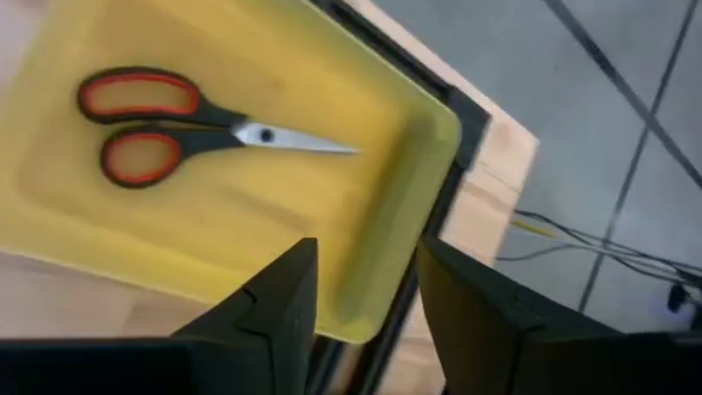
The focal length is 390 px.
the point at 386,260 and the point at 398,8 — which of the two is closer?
the point at 386,260

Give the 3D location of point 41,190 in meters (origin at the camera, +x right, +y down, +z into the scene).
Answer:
(-0.185, -0.004, 0.226)

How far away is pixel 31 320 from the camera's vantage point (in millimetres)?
234

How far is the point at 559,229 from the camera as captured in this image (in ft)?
6.598

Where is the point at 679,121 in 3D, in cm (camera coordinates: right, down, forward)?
(211.0, -48.9, 253.0)

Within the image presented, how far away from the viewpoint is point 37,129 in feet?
0.727

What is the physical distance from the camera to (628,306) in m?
2.474

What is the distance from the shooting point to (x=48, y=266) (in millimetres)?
235

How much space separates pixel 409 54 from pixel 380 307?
205 millimetres

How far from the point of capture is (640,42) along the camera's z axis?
217.5 centimetres

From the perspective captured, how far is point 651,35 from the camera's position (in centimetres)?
222.2

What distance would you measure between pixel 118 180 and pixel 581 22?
87.31 inches

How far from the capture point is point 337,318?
0.307 m

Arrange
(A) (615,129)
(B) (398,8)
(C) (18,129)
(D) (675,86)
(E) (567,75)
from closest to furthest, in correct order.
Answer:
1. (C) (18,129)
2. (B) (398,8)
3. (E) (567,75)
4. (A) (615,129)
5. (D) (675,86)

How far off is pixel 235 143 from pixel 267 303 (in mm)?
222

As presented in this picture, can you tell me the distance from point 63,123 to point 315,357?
0.253 meters

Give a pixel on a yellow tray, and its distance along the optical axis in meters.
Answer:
(199,238), 0.275 meters

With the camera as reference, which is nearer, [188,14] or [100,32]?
[100,32]
